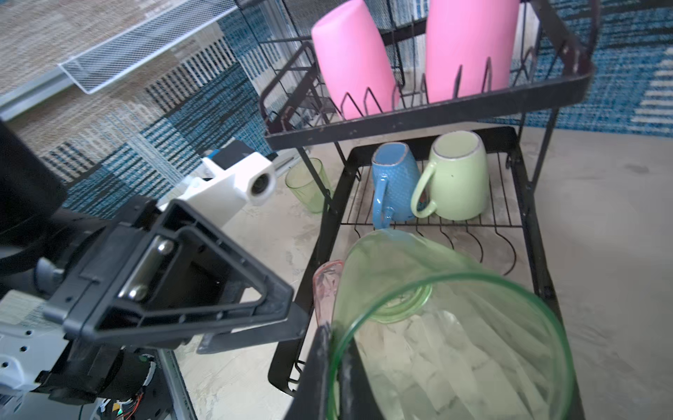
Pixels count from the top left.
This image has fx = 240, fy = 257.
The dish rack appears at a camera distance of 15.1 cm.
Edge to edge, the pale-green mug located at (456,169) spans 8.6 cm.
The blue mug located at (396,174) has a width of 6.3 cm.
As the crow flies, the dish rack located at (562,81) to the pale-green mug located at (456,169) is 15.8 cm.
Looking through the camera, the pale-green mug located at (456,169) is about 30.5 cm away.
